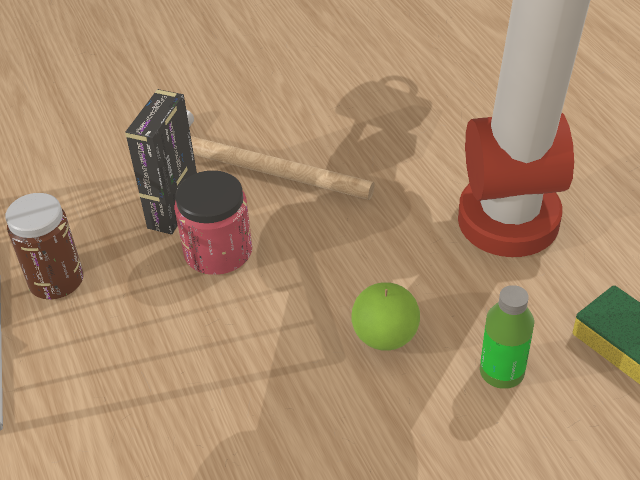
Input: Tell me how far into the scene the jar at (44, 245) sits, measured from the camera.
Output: 116.7 centimetres
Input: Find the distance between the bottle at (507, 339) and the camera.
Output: 106.2 centimetres
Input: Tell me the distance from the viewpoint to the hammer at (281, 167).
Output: 136.2 centimetres
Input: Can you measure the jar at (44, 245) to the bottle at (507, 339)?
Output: 54.0 centimetres
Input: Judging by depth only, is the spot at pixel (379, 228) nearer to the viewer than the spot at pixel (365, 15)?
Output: Yes
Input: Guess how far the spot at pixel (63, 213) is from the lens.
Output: 119.1 centimetres
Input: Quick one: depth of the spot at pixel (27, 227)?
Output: 115.1 centimetres
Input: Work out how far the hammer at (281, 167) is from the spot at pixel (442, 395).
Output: 41.0 centimetres
